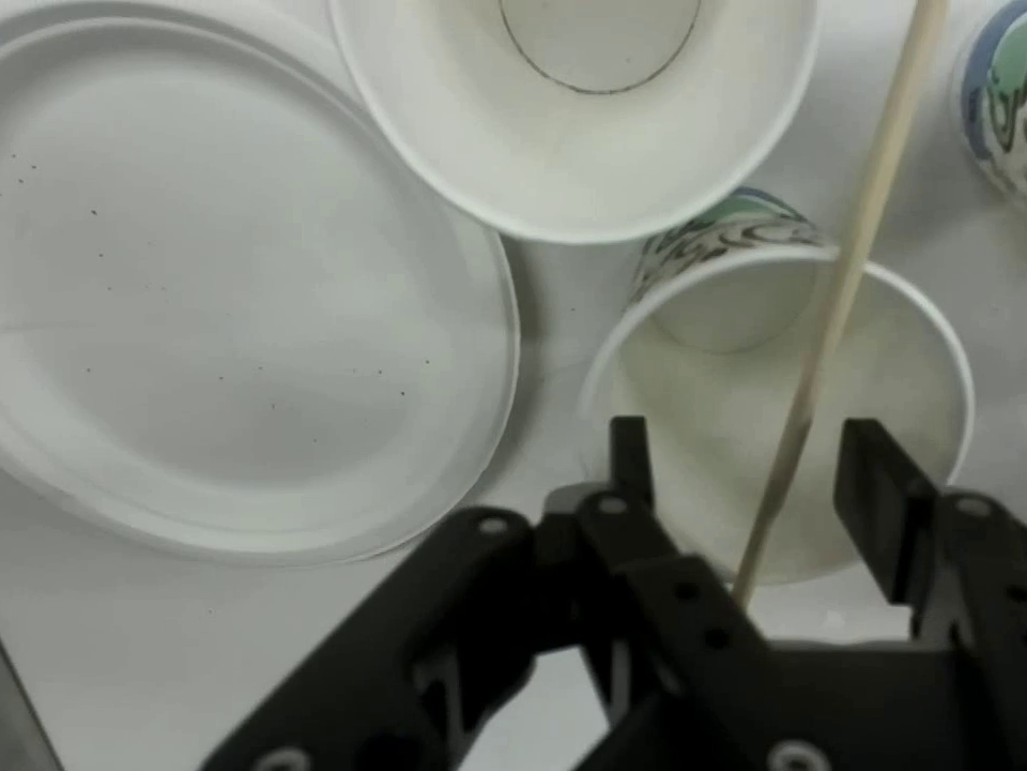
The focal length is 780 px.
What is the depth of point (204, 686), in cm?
39.7
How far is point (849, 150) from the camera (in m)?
0.258
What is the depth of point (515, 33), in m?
0.238
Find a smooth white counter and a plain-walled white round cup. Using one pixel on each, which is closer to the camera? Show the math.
Smooth white counter: pixel (155, 665), depth ≈ 39.1 cm
Plain-walled white round cup: pixel (572, 161), depth ≈ 19.4 cm
Compare the depths: 19.4 < 39.1
Closer: plain-walled white round cup
